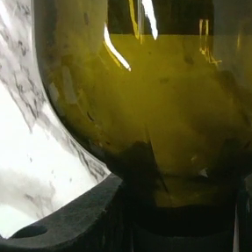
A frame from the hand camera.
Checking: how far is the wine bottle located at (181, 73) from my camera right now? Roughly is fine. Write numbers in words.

eight centimetres

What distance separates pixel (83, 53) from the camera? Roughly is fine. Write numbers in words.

nine centimetres

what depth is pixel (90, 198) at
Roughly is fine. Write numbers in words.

ten centimetres

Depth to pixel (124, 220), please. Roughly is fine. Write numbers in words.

ten centimetres

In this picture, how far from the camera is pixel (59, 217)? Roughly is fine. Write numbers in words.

nine centimetres

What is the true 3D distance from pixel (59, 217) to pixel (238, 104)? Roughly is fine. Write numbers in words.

five centimetres

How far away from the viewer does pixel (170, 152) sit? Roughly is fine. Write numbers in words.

nine centimetres

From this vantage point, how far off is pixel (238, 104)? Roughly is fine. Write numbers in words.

eight centimetres

